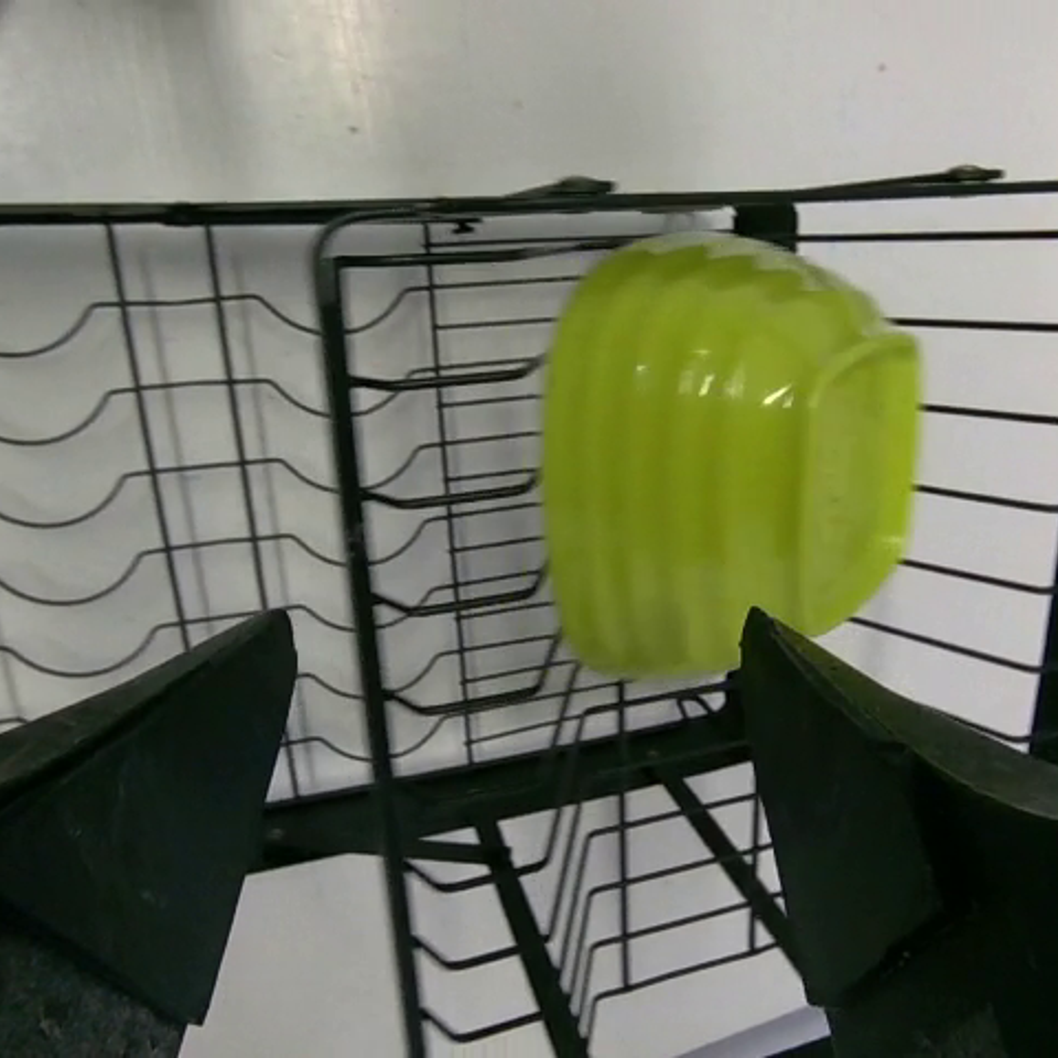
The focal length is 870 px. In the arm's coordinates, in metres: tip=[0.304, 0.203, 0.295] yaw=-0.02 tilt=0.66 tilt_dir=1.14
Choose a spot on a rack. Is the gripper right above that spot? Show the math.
Rack: at (122, 428)
Going straight down, the gripper lands at: (365, 411)
Offset right in the picture ≈ -0.102 m
Offset up in the picture ≈ -0.002 m
Picture right, in the arm's axes = (cos(yaw), sin(yaw)) = (cos(-0.02), sin(-0.02)) = (1.000, -0.020)
Picture up, in the arm's axes = (-sin(yaw), cos(yaw)) = (0.020, 1.000)
Move = offset right × picture right + offset up × picture up = -0.102 × (1.000, -0.020) + (-0.002) × (0.020, 1.000) = (-0.102, 0.000) m
Target = tip + move = (0.304, 0.203) + (-0.102, 0.000) = (0.202, 0.203) m
Distance to move = √((-0.102)² + 0.000²) = 0.102 m
Lined up (within 0.02 m)? 0.102 ≥ 0.02, so no
